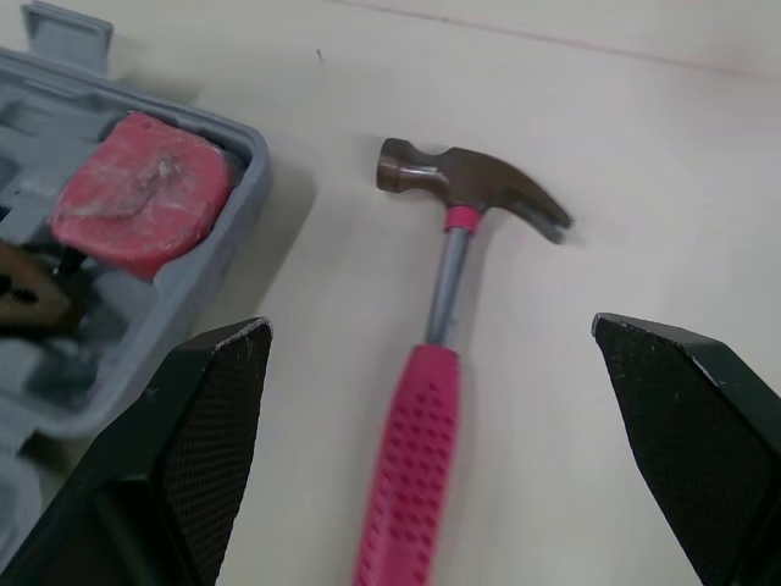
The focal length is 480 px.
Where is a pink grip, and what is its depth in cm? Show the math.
Location: (421, 426)
Edge pixels: (377, 462), (448, 476)
Size in pixels = √((448 - 377)² + (476 - 462)²) = 72 px
Physical size ≈ 2.1 cm
Depth = focal length · physical size / size in pixels = 480 · 2.1 / 72 = 14.0 cm
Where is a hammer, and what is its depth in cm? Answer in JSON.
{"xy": [470, 182], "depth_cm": 17.4}
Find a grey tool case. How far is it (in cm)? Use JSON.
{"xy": [64, 385], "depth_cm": 14.9}
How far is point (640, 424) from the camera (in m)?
0.084
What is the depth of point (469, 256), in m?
0.174
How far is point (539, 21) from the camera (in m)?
0.220
